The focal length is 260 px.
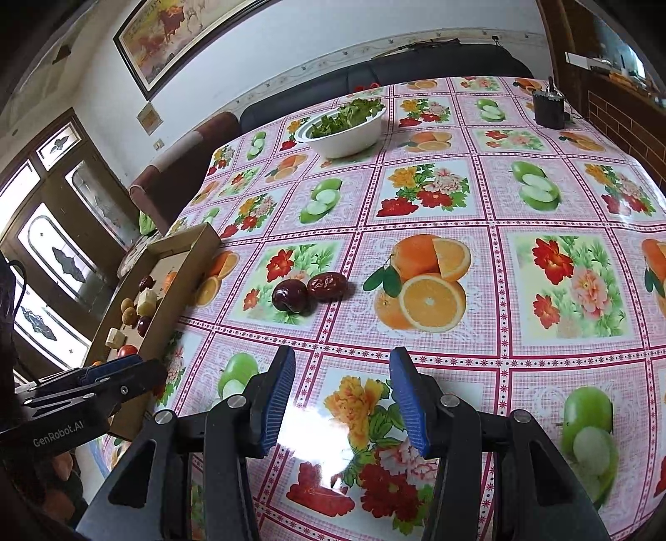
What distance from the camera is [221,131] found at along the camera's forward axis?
1.439m

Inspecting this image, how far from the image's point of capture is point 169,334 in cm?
24.6

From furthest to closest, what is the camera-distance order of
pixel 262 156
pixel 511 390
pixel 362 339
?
1. pixel 262 156
2. pixel 362 339
3. pixel 511 390

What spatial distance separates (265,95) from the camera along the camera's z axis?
1.404 m

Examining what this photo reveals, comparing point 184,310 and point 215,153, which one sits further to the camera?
point 215,153

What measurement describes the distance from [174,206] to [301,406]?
1528 millimetres

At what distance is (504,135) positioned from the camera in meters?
0.261

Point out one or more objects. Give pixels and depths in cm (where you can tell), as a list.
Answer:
- dark red plum [290, 294]: 19.5 cm
- dark cup [548, 109]
- red jujube [328, 285]: 19.2 cm
- cardboard tray [183, 279]: 27.0 cm

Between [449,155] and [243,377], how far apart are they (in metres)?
0.325

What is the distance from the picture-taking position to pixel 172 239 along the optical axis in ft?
1.157

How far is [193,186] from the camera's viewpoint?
1317 mm

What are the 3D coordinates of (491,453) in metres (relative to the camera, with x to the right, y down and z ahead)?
(0.078, 0.086, 0.094)

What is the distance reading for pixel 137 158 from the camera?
1963 millimetres

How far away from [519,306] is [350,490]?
0.152 m

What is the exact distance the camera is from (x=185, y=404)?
184 mm

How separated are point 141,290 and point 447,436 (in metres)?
0.450

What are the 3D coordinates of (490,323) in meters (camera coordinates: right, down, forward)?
(0.094, 0.023, 0.141)
